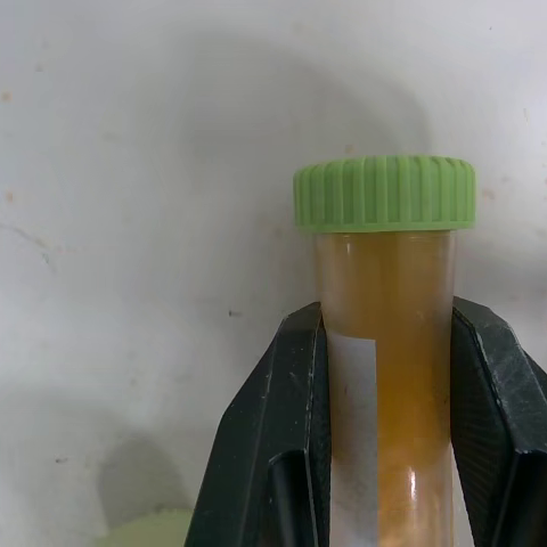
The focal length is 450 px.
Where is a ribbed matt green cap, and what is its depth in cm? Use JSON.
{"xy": [377, 193], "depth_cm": 7.0}
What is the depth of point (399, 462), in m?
0.080
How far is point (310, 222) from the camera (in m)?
0.076
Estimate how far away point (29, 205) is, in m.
0.101
